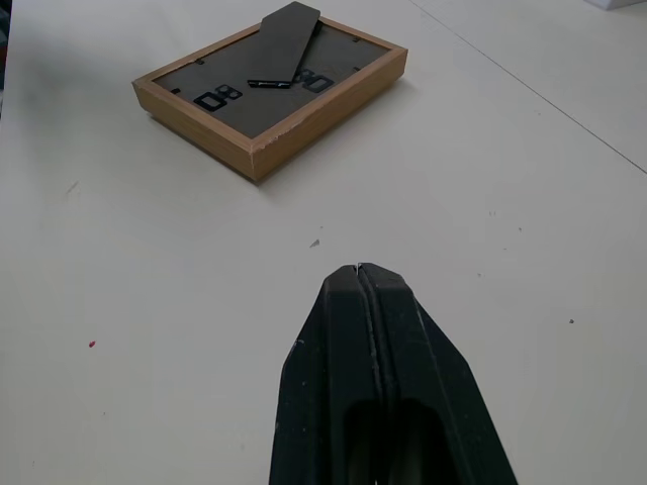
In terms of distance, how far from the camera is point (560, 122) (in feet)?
0.925

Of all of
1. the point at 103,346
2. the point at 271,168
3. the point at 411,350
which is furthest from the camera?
the point at 271,168

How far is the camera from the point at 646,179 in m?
0.246

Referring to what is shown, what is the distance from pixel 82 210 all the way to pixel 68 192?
2.0cm

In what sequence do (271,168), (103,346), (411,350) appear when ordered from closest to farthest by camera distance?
(411,350) < (103,346) < (271,168)

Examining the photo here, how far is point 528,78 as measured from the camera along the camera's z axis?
0.318 meters

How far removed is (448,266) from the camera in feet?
0.663

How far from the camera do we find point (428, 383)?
0.196 ft

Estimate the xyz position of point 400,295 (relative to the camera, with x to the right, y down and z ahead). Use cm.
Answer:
(1.5, 1.0, 7.4)

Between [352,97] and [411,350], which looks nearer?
[411,350]

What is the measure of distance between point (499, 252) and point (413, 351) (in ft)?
0.544

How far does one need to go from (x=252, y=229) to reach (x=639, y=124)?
283 millimetres

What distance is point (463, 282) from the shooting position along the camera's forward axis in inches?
7.75

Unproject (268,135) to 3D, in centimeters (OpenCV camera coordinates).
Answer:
(-2.9, -6.1, 22.8)

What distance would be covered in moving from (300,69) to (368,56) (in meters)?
0.053

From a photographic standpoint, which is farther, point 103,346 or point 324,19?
point 324,19

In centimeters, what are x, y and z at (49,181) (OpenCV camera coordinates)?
(-16.3, -3.7, 23.9)

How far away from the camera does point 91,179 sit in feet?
0.788

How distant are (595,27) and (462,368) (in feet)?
1.496

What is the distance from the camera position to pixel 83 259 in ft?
0.665

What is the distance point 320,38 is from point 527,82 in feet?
0.549

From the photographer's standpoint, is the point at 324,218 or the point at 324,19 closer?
the point at 324,218

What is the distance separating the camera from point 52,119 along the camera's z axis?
27.7 centimetres
